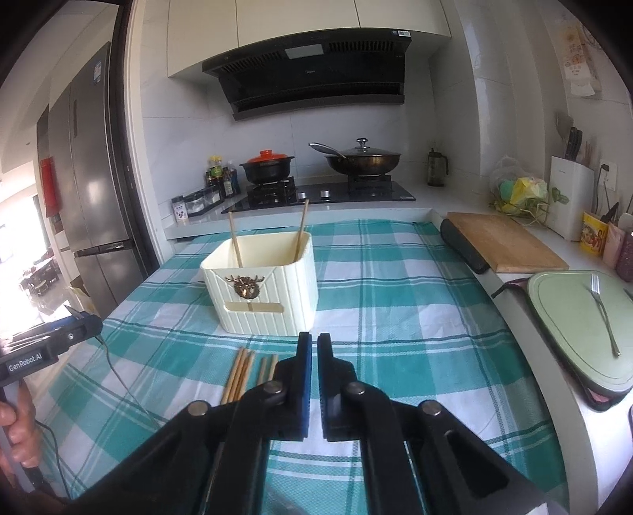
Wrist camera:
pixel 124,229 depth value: 84 cm
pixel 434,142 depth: 104 cm
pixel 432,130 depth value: 101 cm
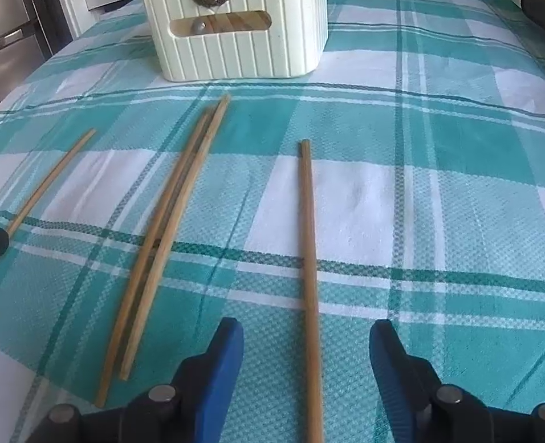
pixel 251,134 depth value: 25 cm
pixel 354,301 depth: 16 cm
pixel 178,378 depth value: 8 cm
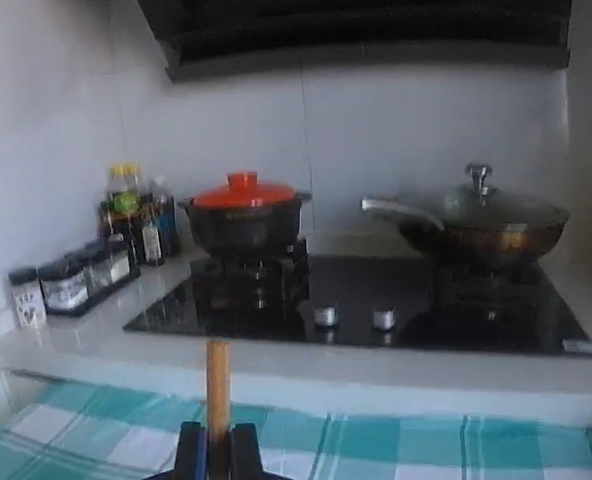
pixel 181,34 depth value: 96 cm
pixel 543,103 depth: 95 cm
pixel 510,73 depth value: 95 cm
